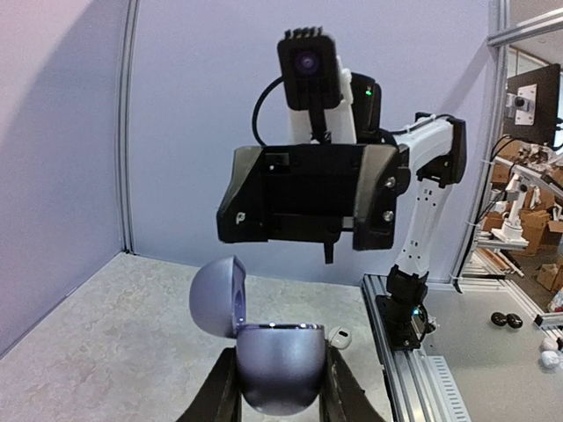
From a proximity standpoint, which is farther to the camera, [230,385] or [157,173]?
[157,173]

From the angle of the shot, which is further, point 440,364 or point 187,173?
point 187,173

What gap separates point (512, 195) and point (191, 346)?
987 mm

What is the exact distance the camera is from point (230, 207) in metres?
0.151

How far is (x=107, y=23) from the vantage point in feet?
1.927

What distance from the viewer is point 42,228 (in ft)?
1.652

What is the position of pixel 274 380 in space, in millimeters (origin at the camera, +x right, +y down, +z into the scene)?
(-1, 47, 72)

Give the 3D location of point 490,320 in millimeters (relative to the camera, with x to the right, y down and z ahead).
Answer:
(560, 301, 620)

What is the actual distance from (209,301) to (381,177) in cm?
11.1

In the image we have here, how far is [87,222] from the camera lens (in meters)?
0.669

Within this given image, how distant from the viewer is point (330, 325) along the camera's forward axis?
2.005 ft

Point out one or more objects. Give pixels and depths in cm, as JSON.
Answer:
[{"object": "white case", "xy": [339, 336], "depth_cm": 54.8}]

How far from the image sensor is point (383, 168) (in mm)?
157

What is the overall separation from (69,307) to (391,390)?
68.8cm

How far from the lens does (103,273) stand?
688 millimetres

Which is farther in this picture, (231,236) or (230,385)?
(231,236)

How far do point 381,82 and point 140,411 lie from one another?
843 mm

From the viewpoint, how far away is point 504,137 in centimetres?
65.5
